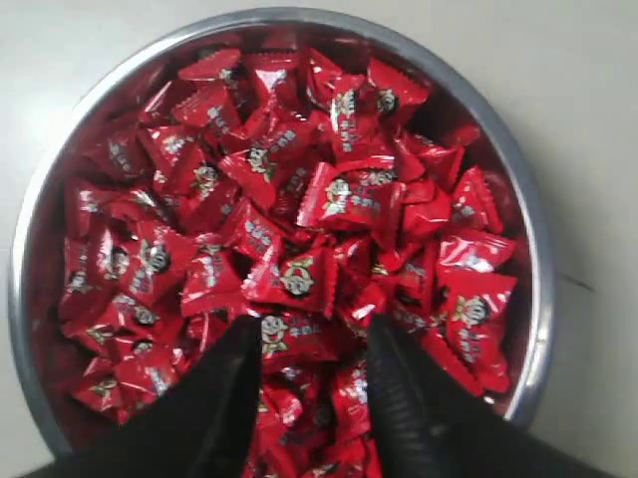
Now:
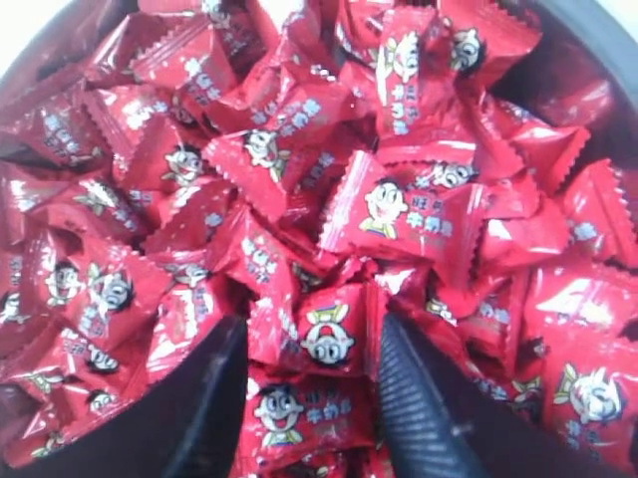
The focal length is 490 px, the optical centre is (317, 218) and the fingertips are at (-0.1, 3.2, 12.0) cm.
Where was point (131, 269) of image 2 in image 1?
[169, 243]
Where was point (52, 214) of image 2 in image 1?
[114, 210]
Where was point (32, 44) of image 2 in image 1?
[102, 98]
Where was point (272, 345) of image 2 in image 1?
[265, 287]
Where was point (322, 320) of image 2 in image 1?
[295, 265]
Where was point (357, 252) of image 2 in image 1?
[321, 226]
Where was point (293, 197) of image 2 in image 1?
[280, 198]
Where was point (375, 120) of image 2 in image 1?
[332, 145]
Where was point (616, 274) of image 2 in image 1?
[486, 236]
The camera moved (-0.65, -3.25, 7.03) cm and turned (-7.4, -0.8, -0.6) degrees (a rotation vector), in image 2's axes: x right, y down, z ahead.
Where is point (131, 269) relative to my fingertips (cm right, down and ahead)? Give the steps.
Same point in image 1: (169, 243)
Lens distortion: small
Without the rotation = (169, 243) rotated by (7.4, 0.8, 0.6) degrees = (176, 178)
Shift in y = 178 − 269 = -91 px
Pixels from centre = 178 − 218 = -40 px
Depth = (focal length × move down − pixels from centre × move ahead) ÷ shift = (490 × (-3.25) − (-40) × 7.03) ÷ (-91) = (-1592.5 − (-281.2)) ÷ (-91) = -1311.3 ÷ (-91) = 14.4 cm
Right of the camera = (x − centre x) × depth ÷ focal length = (131 − 317) × 14.4 ÷ 490 = -5.5 cm
Down from the camera = (y − centre y) × depth ÷ focal length = (269 − 218) × 14.4 ÷ 490 = 1.5 cm
From the fingertips = (right, down, depth) − fingertips = (-5.5, 1.5, 14.4) − (-0.1, 3.2, 12.0) = (-5.4, -1.7, 2.4) cm
Would the fingertips close on that exact spot? no
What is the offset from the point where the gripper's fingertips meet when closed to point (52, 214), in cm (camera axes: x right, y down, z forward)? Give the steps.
Same point in image 1: (114, 210)
Lens distortion: small
Without the rotation = (114, 210) rotated by (7.4, 0.8, 0.6) degrees = (120, 144)
Shift in y = 144 − 214 = -70 px
Pixels from centre = 144 − 218 = -74 px
Depth = (focal length × move down − pixels from centre × move ahead) ÷ shift = (490 × (-3.25) − (-74) × 7.03) ÷ (-70) = (-1592.5 − (-520.22)) ÷ (-70) = -1072.28 ÷ (-70) = 15.3 cm
Right of the camera = (x − centre x) × depth ÷ focal length = (52 − 317) × 15.3 ÷ 490 = -8.3 cm
Down from the camera = (y − centre y) × depth ÷ focal length = (214 − 218) × 15.3 ÷ 490 = -0.1 cm
From the fingertips = (right, down, depth) − fingertips = (-8.3, -0.1, 15.3) − (-0.1, 3.2, 12.0) = (-8.2, -3.3, 3.3) cm
Would the fingertips close on that exact spot? no
